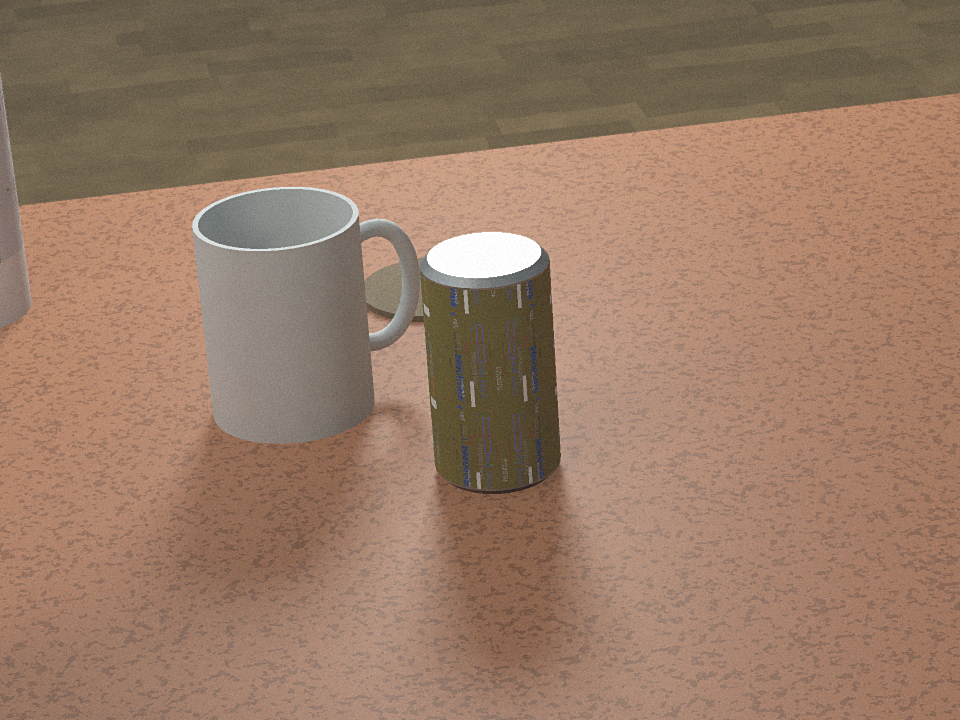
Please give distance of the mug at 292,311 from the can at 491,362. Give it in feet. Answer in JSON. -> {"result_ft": 0.4}
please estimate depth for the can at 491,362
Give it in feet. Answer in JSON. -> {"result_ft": 4.9}
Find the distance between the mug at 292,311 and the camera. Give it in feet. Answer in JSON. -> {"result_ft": 5.2}
